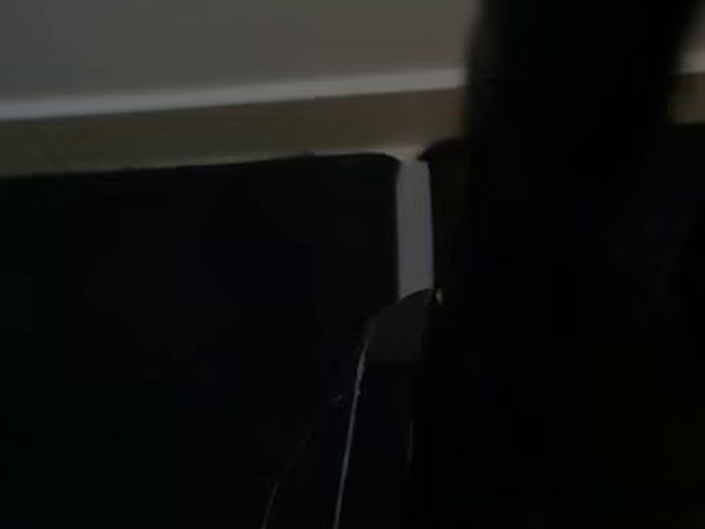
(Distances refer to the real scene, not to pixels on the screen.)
Euclidean distance the point at (353, 463) to the point at (287, 124) ... 78.4 centimeters
distance from camera to the point at (287, 124) ... 84.2 centimeters
the point at (194, 111) distance from viewpoint ... 83.4 centimeters
